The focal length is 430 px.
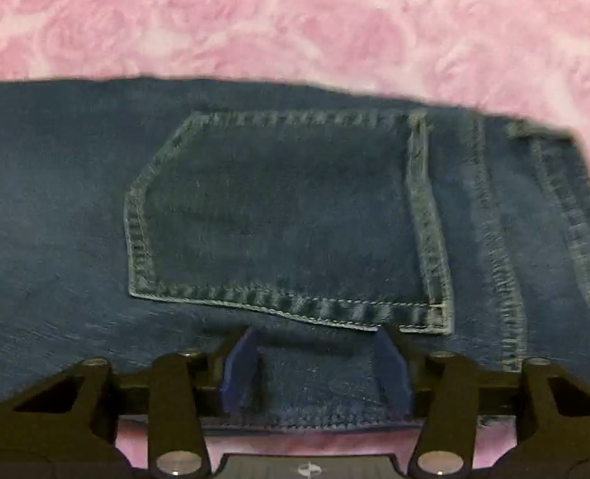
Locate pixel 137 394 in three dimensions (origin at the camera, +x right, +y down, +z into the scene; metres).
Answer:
(-0.034, 0.033, 0.085)

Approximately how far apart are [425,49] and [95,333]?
288mm

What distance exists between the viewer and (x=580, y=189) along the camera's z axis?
230 mm

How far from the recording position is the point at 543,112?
0.894 feet

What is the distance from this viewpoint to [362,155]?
230mm

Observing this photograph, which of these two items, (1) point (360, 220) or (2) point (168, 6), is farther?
(2) point (168, 6)

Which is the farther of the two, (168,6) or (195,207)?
(168,6)

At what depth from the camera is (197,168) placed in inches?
8.77

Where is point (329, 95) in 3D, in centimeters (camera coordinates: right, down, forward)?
(2.0, -8.7, 25.5)

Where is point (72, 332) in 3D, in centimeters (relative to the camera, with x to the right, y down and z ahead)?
(-10.1, 4.2, 17.7)

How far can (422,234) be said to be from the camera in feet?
0.679

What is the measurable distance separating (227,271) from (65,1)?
338 mm

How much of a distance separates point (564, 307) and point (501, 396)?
137 millimetres

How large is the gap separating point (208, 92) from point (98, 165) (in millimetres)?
79

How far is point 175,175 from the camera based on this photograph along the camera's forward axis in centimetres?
22.1

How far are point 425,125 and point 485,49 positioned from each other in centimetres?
13.0

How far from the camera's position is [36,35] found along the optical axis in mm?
306

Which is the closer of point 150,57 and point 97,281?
point 97,281

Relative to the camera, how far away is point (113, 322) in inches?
7.10

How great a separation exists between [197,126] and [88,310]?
11.8 centimetres

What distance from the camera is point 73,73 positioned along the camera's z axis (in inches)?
10.90
